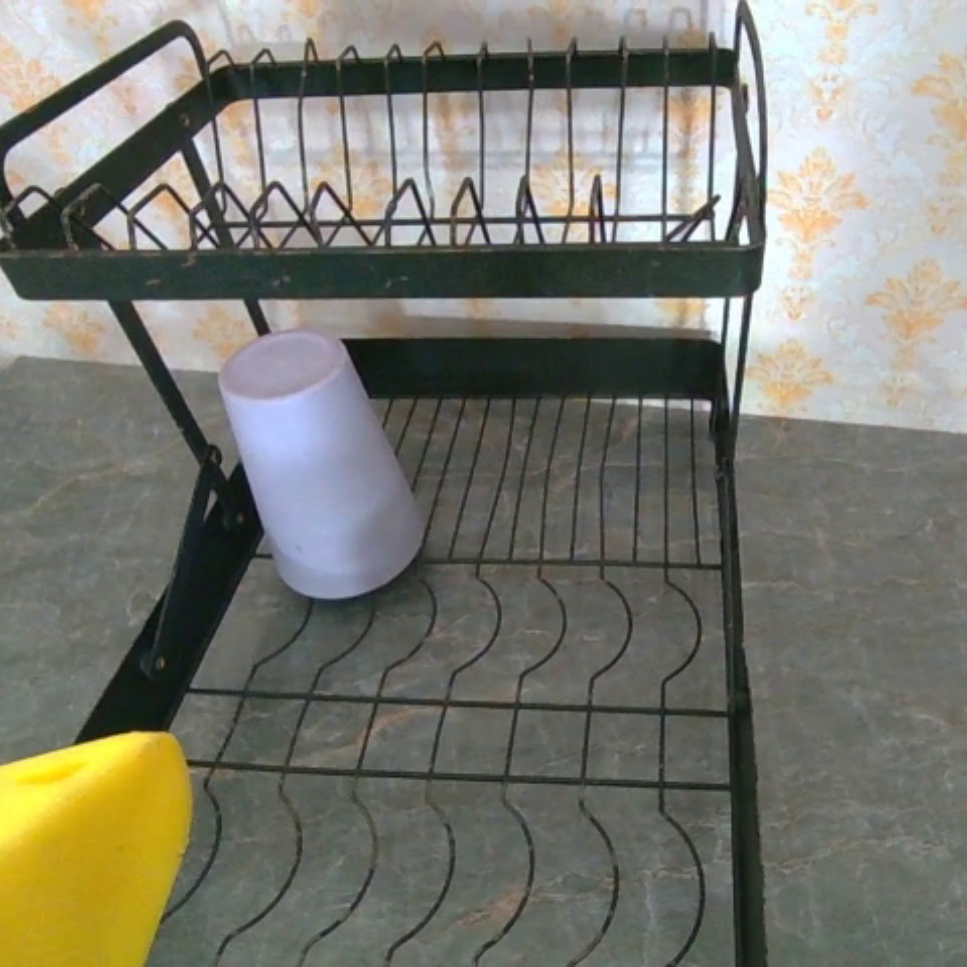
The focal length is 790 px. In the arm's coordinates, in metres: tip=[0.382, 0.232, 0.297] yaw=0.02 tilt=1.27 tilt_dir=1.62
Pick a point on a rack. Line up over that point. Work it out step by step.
Rack: pixel (736, 605)
Where the gripper would land: below the picture
Error right in the picture ≈ 0.055 m
Error up in the picture ≈ 0.183 m
Picture right, in the arm's axes = (cos(yaw), sin(yaw)) = (cos(0.02), sin(0.02)) = (1.000, 0.020)
Picture up, in the arm's axes = (-sin(yaw), cos(yaw)) = (-0.020, 1.000)
Move = error right × picture right + error up × picture up = 0.055 × (1.000, 0.020) + 0.183 × (-0.020, 1.000) = (0.051, 0.184) m
Goal = tip + move = (0.382, 0.232) + (0.051, 0.184) = (0.433, 0.416) m
Length of the move = √(0.051² + 0.184²) = 0.191 m
Lined up already (within 0.02 m)? 0.191 ≥ 0.02, so no
